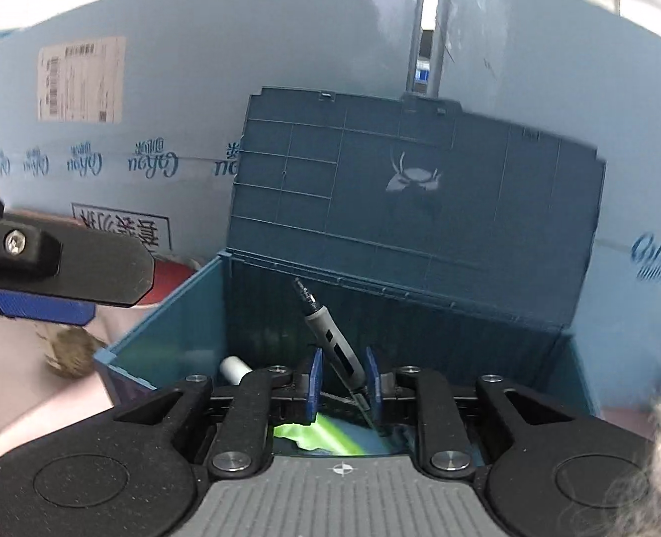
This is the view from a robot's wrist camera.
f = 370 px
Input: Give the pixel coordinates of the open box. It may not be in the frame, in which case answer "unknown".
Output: <165, 332>
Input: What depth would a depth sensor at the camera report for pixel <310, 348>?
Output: 22.3 cm
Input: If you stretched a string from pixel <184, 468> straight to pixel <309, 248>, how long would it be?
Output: 15.9 cm
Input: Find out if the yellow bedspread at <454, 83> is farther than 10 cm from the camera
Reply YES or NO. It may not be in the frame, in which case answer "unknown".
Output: unknown
